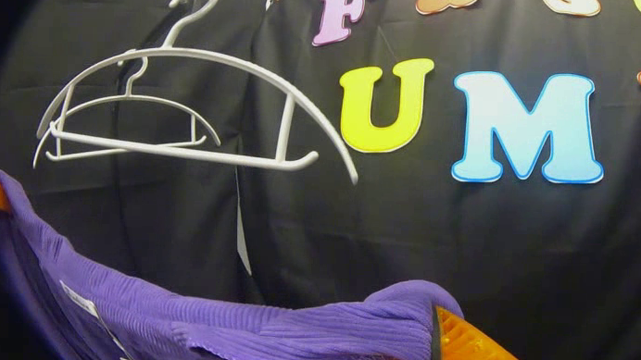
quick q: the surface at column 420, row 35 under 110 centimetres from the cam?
Yes
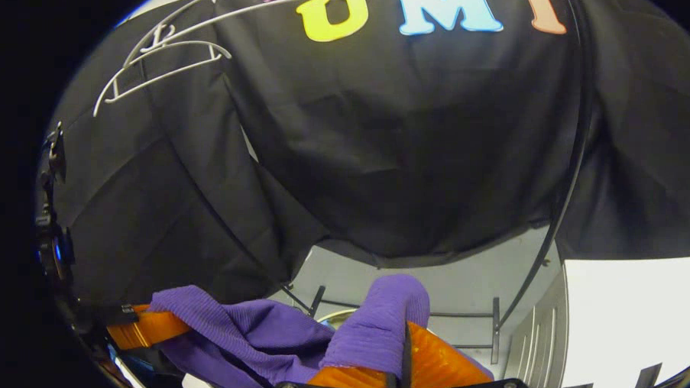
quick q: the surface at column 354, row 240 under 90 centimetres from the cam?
No
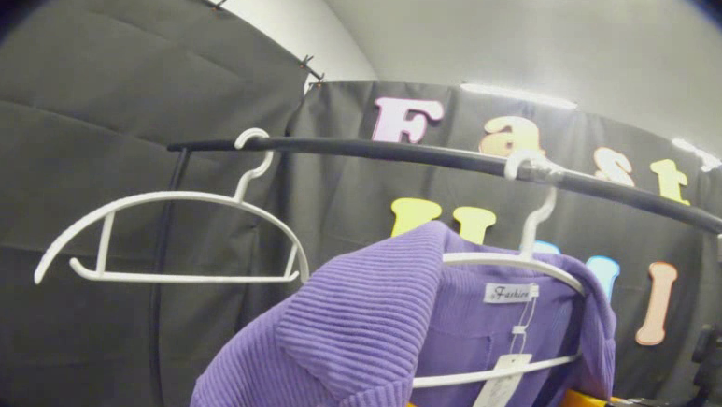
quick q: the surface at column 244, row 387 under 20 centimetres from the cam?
Yes
